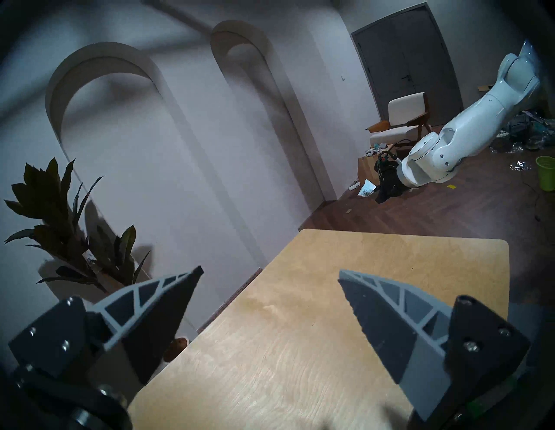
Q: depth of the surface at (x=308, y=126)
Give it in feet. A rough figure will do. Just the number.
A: 8
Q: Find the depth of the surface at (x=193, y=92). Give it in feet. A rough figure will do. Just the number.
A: 5
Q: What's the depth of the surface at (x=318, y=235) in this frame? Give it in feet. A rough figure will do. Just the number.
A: 2
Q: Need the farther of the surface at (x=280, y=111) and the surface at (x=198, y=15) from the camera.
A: surface at (x=280, y=111)
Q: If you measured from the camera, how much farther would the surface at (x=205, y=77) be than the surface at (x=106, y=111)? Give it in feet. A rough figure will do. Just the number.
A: 1
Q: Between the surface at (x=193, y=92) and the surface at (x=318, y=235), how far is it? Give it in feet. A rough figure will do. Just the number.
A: 5
